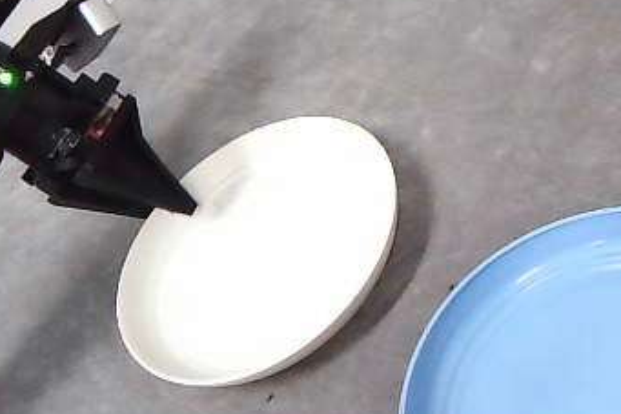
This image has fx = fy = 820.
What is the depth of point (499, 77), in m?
0.535
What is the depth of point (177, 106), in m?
0.678
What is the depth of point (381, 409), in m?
0.432
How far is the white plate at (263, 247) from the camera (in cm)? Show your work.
Physical span ≈ 19.6 cm
Edges: (145, 369), (376, 138)
Apparent span = sqrt((376 - 145)^2 + (369 - 138)^2) = 327 px
Distance from the camera = focal length * physical span / apparent span = 820 * 19.6 / 327 = 49.1 cm
